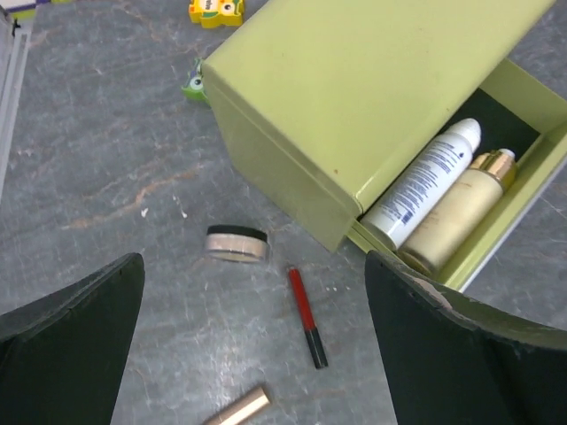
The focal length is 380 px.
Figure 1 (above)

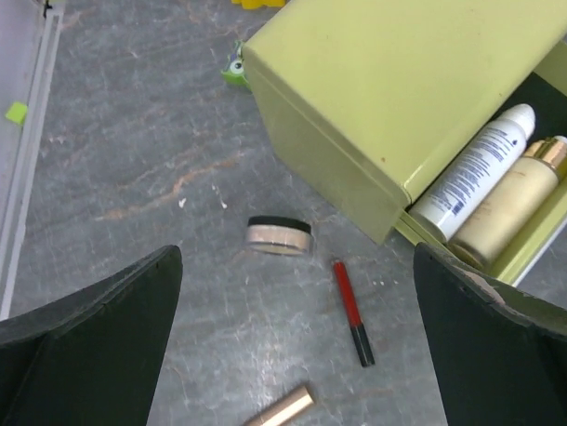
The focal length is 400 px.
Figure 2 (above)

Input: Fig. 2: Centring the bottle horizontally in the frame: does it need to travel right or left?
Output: left
